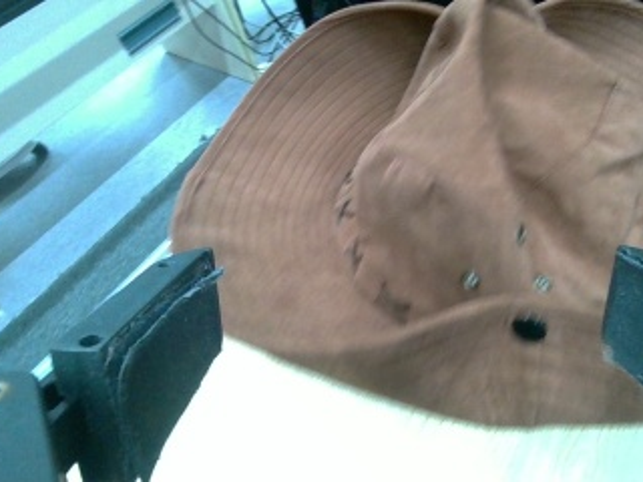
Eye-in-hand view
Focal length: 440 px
> How far away from the viewer does point 37,233 sit?
(a) 2844 millimeters (b) 1513 millimeters
b
> Report the depth difference of point 21,119 with respect to point 563,278.
(a) 1092 millimeters (b) 2251 millimeters (c) 4642 millimeters
a
> does the camera sit more than 96 millimeters from point 541,127
(a) Yes (b) No
a
> From the camera's point of view, how much farther is point 364,440 than point 69,396?
(a) 326 millimeters (b) 167 millimeters
a
> Guess how far point 545,205 is from the lens.
(a) 281 millimeters (b) 187 millimeters
b
> Length of the straight line joining point 545,205 and point 69,396?
(a) 90 millimeters (b) 187 millimeters
b
